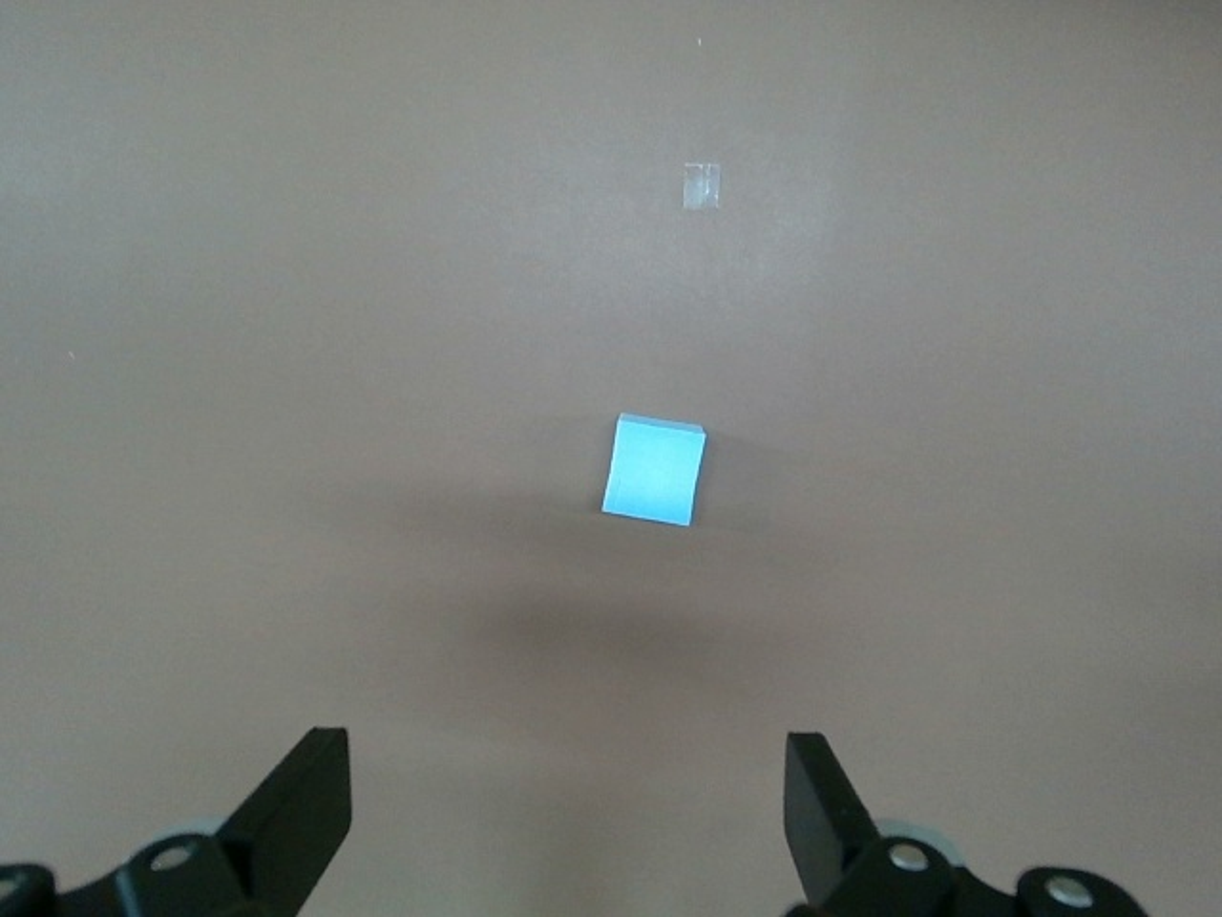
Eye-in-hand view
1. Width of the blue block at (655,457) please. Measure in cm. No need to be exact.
about 6 centimetres
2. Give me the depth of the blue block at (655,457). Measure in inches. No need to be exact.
about 19 inches
